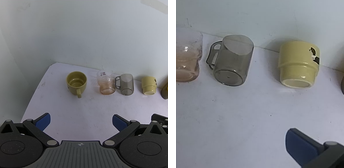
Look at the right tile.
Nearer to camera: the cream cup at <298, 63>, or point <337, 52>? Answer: The cream cup at <298, 63>.
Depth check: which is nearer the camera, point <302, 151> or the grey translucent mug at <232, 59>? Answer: Point <302, 151>.
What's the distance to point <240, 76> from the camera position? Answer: Around 43.0 cm.
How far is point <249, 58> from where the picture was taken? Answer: Around 46.4 cm.
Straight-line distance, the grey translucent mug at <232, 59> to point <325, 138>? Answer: Around 26.1 cm.
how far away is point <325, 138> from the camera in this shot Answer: Around 44.3 cm.
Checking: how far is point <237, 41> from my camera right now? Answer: Around 47.5 cm.
